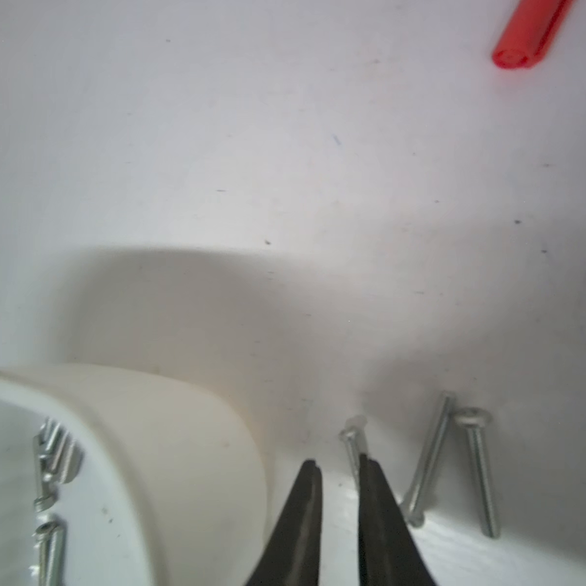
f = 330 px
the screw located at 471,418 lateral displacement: 4.4 centimeters to the right
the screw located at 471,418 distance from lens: 10.3 centimeters
